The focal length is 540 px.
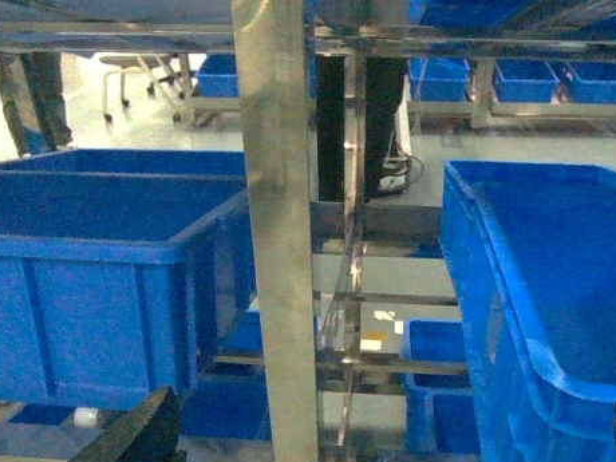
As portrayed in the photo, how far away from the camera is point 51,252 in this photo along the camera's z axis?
0.474 m

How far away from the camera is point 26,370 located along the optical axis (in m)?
0.528

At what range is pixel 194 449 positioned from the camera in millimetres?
484

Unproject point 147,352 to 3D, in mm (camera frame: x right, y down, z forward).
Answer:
(-144, 112, 500)

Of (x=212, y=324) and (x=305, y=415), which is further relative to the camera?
(x=212, y=324)

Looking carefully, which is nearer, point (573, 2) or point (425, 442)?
point (573, 2)

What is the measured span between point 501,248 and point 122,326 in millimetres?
341

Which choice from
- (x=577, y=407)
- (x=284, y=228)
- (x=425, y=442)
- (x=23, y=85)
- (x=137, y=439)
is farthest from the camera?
(x=23, y=85)

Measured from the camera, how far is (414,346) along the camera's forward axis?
121.9cm

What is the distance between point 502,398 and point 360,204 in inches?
29.99

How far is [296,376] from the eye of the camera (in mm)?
393

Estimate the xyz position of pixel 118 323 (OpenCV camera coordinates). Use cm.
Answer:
(-16.7, 8.3, 49.5)

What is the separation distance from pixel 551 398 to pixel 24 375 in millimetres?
473

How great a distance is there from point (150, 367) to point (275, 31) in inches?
13.32

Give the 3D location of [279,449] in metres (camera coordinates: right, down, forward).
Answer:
(-0.023, 0.177, 0.430)

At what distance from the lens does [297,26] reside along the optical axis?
288 millimetres

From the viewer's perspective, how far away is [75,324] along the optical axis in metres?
0.504

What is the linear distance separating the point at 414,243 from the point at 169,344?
765mm

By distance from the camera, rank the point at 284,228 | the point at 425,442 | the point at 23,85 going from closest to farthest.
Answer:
the point at 284,228 < the point at 425,442 < the point at 23,85

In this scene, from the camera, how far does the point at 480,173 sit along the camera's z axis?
105.9cm

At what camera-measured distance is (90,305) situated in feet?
1.621

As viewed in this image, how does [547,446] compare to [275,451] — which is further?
[275,451]

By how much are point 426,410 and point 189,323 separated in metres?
0.548
